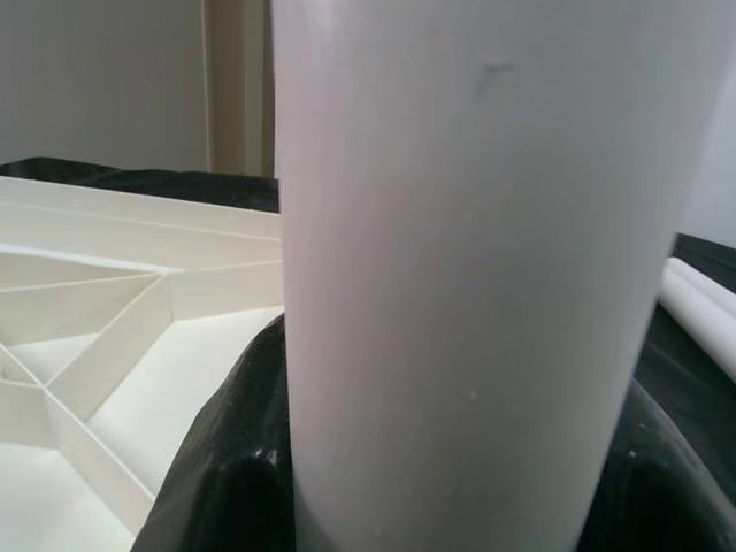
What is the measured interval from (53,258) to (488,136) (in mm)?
345

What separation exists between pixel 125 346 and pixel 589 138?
0.256m

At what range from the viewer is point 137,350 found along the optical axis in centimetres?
25.1

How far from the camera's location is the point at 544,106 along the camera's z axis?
0.146 feet

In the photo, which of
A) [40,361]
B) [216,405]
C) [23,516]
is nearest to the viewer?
[216,405]

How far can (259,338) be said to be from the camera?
2.89 inches

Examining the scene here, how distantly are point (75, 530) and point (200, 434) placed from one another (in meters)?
0.147

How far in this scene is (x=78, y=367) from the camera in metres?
0.219

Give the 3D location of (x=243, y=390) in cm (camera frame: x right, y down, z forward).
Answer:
(-1.7, 1.7, 6.5)

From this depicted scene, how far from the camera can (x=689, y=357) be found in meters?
0.319

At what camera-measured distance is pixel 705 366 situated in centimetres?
31.0

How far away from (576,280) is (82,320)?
11.54 inches

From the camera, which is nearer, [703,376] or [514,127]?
[514,127]

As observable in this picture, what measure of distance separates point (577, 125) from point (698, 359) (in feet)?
1.147

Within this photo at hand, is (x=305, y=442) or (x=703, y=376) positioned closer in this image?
(x=305, y=442)

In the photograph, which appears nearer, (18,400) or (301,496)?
(301,496)

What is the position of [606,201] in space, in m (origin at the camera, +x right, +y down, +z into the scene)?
(0.025, -0.007, 0.049)

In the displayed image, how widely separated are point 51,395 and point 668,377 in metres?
0.344

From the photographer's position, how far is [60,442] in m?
0.194

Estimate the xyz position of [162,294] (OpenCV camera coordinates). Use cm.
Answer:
(-12.6, 1.5, 28.6)

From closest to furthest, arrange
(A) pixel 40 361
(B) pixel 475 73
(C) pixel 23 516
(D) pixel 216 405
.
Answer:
(B) pixel 475 73
(D) pixel 216 405
(C) pixel 23 516
(A) pixel 40 361

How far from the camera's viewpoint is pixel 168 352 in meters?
0.258

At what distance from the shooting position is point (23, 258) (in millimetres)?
307
